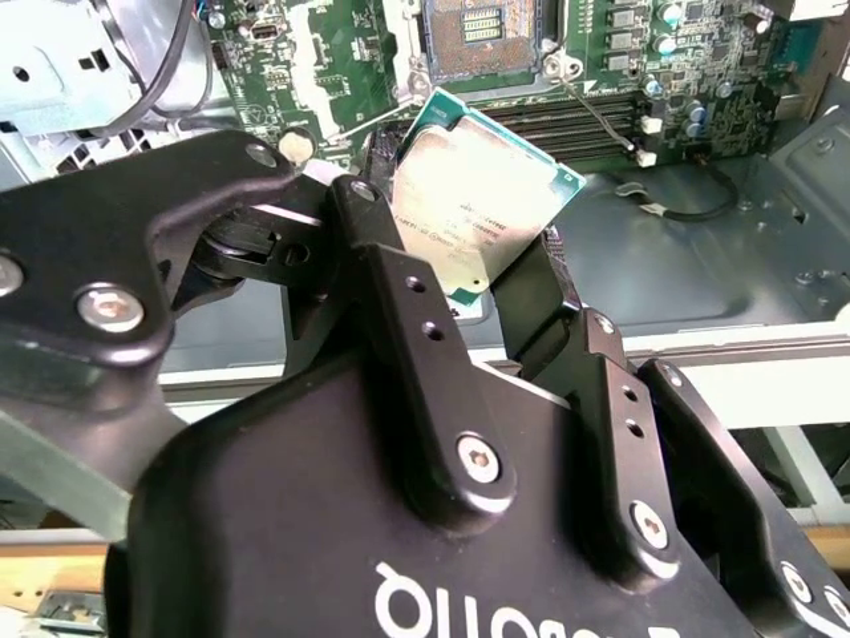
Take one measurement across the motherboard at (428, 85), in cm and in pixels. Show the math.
Actual size ~ 30.0 cm
Edges: (227, 85), (789, 85)
Size in pixels = 789 - 227 = 562 px
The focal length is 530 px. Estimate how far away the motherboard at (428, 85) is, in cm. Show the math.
Distance = focal length * actual size / size in pixels = 530 * 30.0 / 562 = 28.3 cm
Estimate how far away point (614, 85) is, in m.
0.285
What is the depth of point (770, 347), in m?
0.209
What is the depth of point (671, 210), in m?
0.288
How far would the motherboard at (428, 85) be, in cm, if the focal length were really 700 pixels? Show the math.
Distance = focal length * actual size / size in pixels = 700 * 30.0 / 562 = 37.4 cm
